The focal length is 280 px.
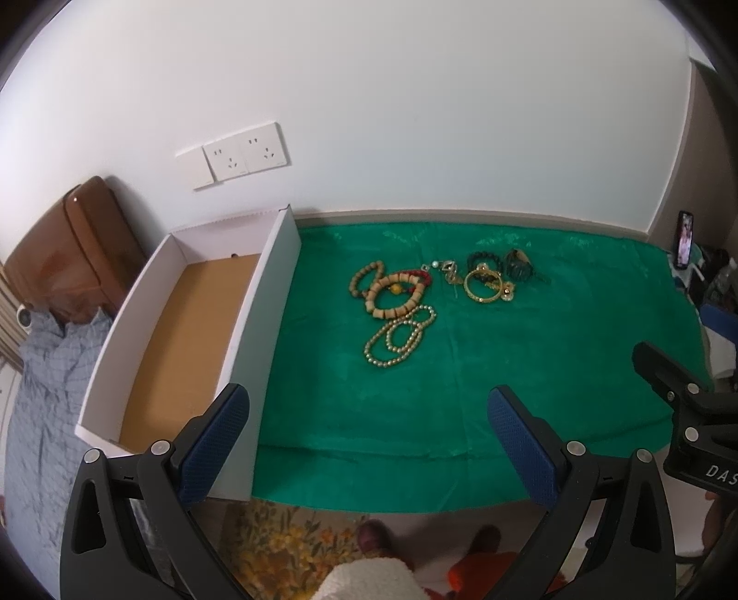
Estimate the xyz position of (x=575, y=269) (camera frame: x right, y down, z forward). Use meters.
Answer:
(0.413, -0.069, 0.446)

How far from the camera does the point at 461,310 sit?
0.427 m

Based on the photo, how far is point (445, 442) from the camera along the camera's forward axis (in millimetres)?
309

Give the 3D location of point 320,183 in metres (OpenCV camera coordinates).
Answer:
(-0.085, -0.230, 0.504)

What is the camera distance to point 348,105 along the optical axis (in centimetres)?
38.2

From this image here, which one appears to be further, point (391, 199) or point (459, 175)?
point (391, 199)

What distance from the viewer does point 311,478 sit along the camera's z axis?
0.299 m

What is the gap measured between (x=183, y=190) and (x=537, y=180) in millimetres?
744

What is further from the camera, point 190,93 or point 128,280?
point 128,280

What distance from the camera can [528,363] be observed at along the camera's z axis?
0.356 m

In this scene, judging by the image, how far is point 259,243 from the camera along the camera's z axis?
0.548 meters

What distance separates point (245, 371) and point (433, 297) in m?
0.301

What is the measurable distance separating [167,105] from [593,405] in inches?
35.04

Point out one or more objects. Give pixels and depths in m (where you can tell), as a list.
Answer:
- green cloth [415, 393]: 0.357 m
- brown floor [185, 323]: 0.473 m
- pearl necklace [399, 339]
- brown headboard [74, 240]
- gold bangle [483, 286]

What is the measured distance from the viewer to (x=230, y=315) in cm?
47.2

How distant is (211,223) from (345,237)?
0.283 metres

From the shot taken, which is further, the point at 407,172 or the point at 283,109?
the point at 407,172

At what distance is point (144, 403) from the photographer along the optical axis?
14.63 inches
